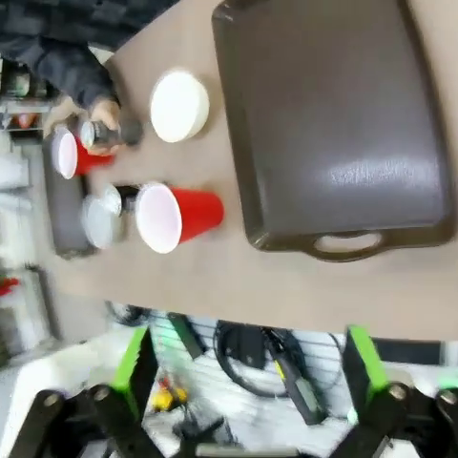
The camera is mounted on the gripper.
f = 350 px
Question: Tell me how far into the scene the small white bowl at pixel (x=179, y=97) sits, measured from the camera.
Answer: roughly 20 inches

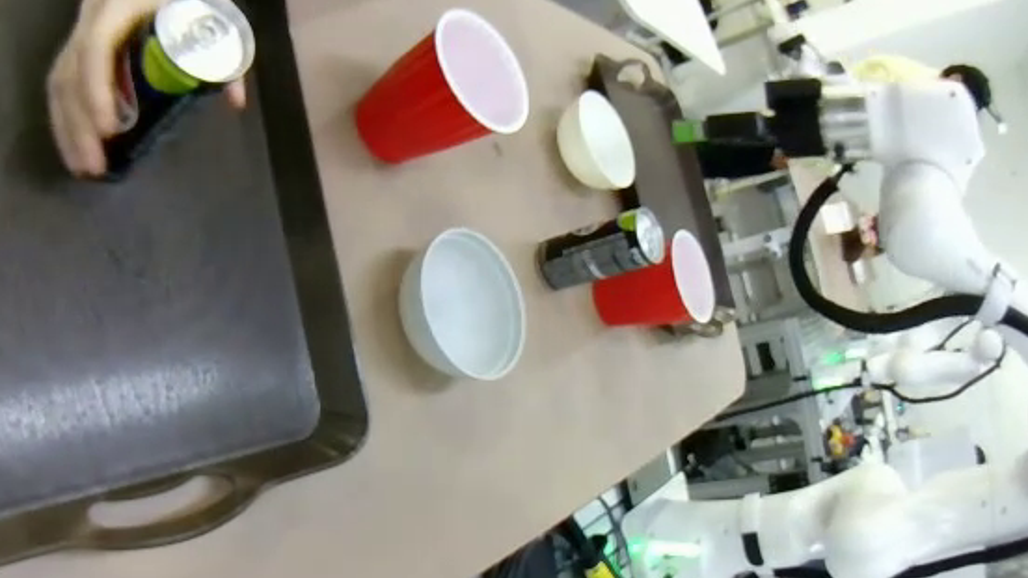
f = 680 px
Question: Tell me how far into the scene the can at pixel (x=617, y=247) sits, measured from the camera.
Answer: roughly 22 inches

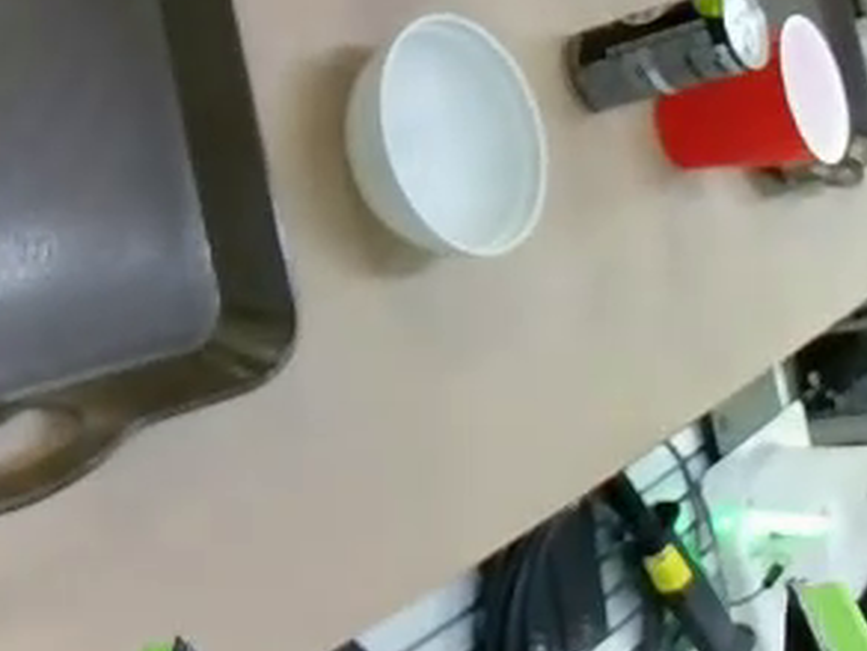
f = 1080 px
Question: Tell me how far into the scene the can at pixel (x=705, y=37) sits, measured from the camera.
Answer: roughly 22 inches

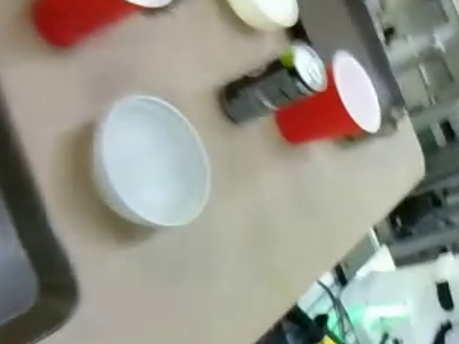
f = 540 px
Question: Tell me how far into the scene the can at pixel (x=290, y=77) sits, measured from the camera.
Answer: roughly 20 inches

